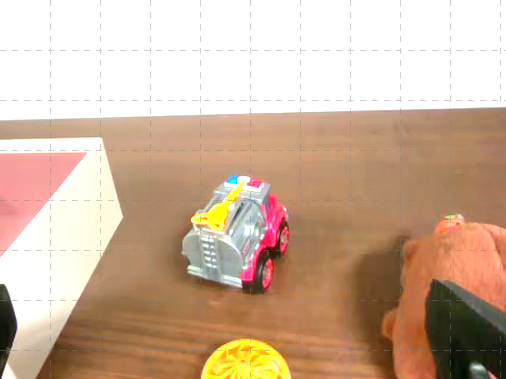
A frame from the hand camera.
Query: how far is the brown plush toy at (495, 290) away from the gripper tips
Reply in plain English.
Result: From the fingertips, the distance to the brown plush toy at (495, 290) comes to 18.4 centimeters.
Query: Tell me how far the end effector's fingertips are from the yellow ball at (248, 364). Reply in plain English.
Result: The yellow ball at (248, 364) lies roughly 17.0 centimeters from the fingertips.
